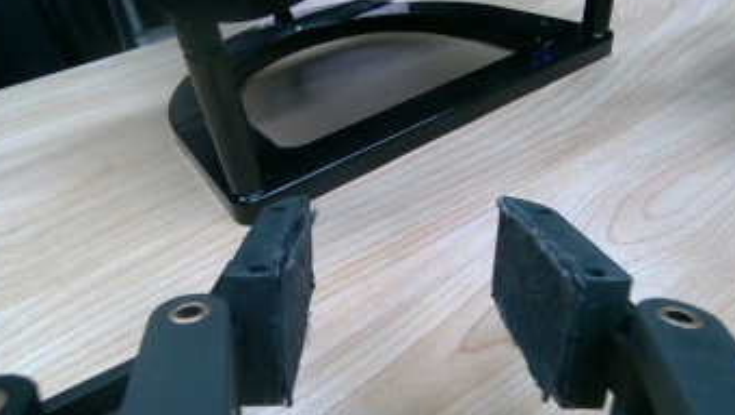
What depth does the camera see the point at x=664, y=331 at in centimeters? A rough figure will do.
6
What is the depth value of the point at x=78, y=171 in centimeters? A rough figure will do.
28
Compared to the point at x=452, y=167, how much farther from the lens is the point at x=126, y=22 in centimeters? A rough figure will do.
132
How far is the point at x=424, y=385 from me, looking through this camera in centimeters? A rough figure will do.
14
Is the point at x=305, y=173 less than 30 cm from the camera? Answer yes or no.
yes
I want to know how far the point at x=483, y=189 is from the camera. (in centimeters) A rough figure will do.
22
